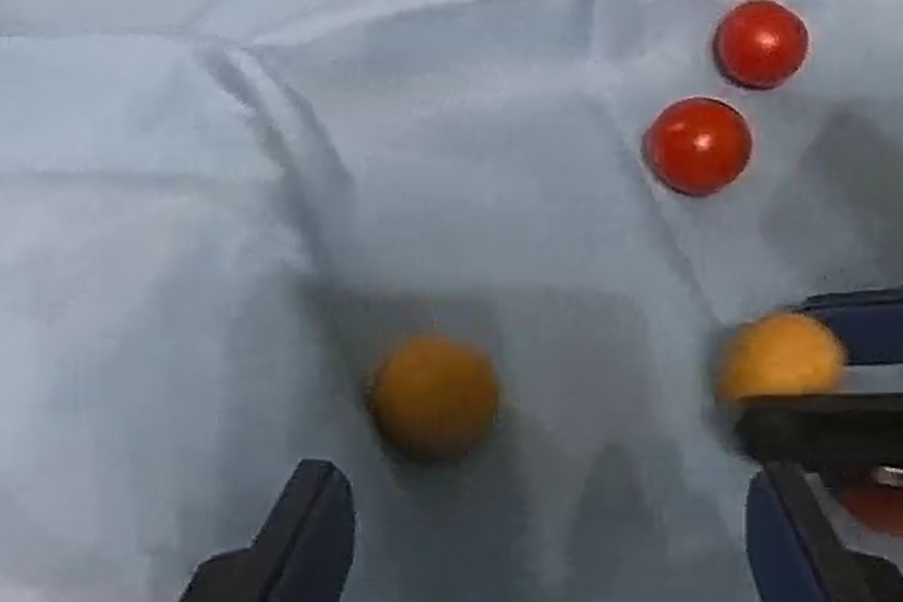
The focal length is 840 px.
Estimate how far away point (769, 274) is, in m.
0.22
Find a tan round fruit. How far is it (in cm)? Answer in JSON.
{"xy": [435, 396], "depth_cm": 16.8}
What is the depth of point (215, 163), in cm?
18.3
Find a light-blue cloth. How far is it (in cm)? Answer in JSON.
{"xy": [268, 0], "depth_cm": 22.9}
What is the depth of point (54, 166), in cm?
18.4
